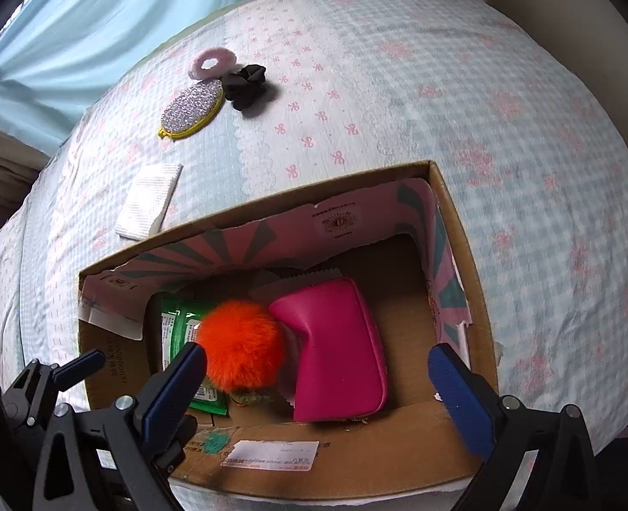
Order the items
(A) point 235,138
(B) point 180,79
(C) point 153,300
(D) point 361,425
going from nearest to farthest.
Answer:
1. (D) point 361,425
2. (C) point 153,300
3. (A) point 235,138
4. (B) point 180,79

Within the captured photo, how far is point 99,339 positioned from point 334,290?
0.768 feet

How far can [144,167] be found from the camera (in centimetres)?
31.9

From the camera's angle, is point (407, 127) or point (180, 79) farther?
point (180, 79)

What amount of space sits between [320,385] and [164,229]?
256 millimetres

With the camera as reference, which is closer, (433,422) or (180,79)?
(433,422)

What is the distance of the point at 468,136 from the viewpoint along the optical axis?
0.215 m

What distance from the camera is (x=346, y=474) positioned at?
4.19 inches

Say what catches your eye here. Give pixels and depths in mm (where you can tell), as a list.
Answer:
- pink scrunchie (212, 62)
- light blue curtain (79, 43)
- glittery silver oval pouch (192, 106): 301 mm
- green packet (177, 321): 204 mm
- black scrunchie (243, 83): 259 mm
- open cardboard box (460, 253): 109 mm

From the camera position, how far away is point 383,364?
0.525 ft

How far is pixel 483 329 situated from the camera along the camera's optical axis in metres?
0.098

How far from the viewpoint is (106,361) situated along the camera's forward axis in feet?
0.609

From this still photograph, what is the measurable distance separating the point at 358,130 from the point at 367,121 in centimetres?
1.6

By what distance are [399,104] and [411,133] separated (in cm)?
4.3

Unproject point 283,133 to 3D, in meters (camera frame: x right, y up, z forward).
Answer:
(-0.033, 0.135, 0.268)

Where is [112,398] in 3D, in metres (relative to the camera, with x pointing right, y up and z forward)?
(-0.202, -0.138, 0.173)

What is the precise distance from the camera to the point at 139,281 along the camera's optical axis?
0.211m

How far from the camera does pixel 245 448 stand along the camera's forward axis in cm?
14.8
